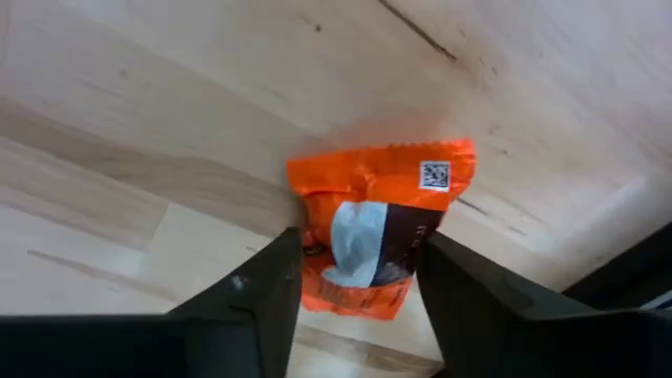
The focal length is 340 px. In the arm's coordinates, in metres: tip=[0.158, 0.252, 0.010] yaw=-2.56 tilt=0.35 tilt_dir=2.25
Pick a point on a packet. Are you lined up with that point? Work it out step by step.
Packet: at (379, 192)
Going straight down, the gripper lands at: (367, 244)
Offset right in the picture ≈ 0.000 m
Offset up in the picture ≈ 0.026 m
Picture right, in the arm's axes = (cos(yaw), sin(yaw)) = (cos(-2.56), sin(-2.56)) = (-0.836, -0.549)
Picture up, in the arm's axes = (-sin(yaw), cos(yaw)) = (0.549, -0.836)
Move = offset right × picture right + offset up × picture up = 0.000 × (-0.836, -0.549) + 0.026 × (0.549, -0.836) = (0.014, -0.022) m
Goal = tip + move = (0.158, 0.252) + (0.014, -0.022) = (0.172, 0.230) m
Length of the move = √(0.014² + (-0.022)²) = 0.026 m
Lined up (within 0.02 m)? 0.026 ≥ 0.02, so no
